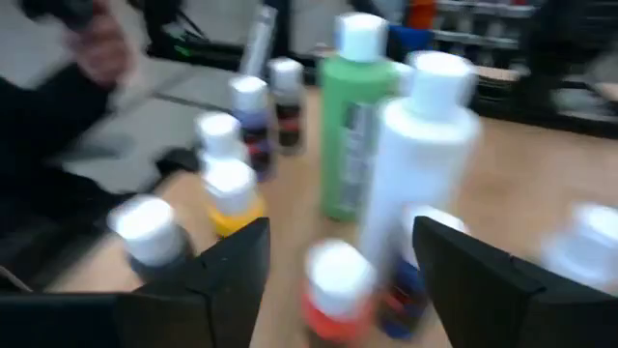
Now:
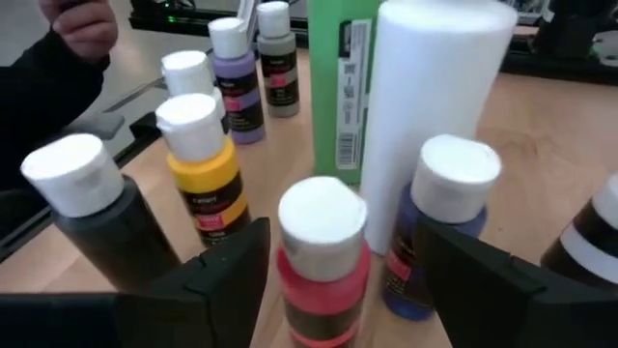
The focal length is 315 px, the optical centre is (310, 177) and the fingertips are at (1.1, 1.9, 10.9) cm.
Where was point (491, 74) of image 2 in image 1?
[460, 165]
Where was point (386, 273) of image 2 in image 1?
[383, 304]
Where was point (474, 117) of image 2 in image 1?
[449, 191]
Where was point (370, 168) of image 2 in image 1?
[372, 220]
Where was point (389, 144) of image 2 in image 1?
[387, 206]
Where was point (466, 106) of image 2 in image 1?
[442, 185]
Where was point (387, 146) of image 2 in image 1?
[385, 208]
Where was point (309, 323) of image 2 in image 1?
[321, 344]
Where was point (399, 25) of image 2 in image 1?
[395, 131]
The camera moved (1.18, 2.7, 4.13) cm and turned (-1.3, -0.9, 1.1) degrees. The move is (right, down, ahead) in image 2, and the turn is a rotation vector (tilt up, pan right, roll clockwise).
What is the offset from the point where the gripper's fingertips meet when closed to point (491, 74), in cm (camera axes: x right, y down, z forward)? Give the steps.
Match in image 1: (460, 165)
Lens distortion: small
With the camera's turn undone = (460, 165) rotated by (1.3, 0.9, -1.1) degrees = (466, 155)
Disparity in y = 155 - 74 = 81 px
Pixels from centre = 155 - 177 = -22 px
Depth = (focal length * move down - pixels from centre * move ahead) / disparity = (315 * 2.7 - (-22) * 4.13) / 81 = (850.5 - (-90.86)) / 81 = 941.36 / 81 = 11.6 cm
Right of the camera = (x - centre x) * depth / focal length = (491 - 310) * 11.6 / 315 = 6.7 cm
Down from the camera = (y - centre y) * depth / focal length = (74 - 177) * 11.6 / 315 = -3.8 cm
Offset = (right, down, depth) - fingertips = (6.7, -3.8, 11.6) - (1.1, 1.9, 10.9) = (5.6, -5.7, 0.7) cm
Is that point where the fingertips would close? no
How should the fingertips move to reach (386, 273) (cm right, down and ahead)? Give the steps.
Match in image 1: (383, 304)
Lens distortion: small
With the camera's turn undone = (383, 304) rotated by (1.3, 0.9, -1.1) degrees = (390, 295)
Disparity in y = 295 - 273 = 22 px
Pixels from centre = 295 - 177 = 118 px
Depth = (focal length * move down - pixels from centre * move ahead) / disparity = (315 * 2.7 - 118 * 4.13) / 22 = (850.5 - 487.34) / 22 = 363.16 / 22 = 16.5 cm
Right of the camera = (x - centre x) * depth / focal length = (386 - 310) * 16.5 / 315 = 4.0 cm
Down from the camera = (y - centre y) * depth / focal length = (273 - 177) * 16.5 / 315 = 5.0 cm
Offset = (right, down, depth) - fingertips = (4.0, 5.0, 16.5) - (1.1, 1.9, 10.9) = (2.9, 3.1, 5.6) cm
Is that point where the fingertips would close? no
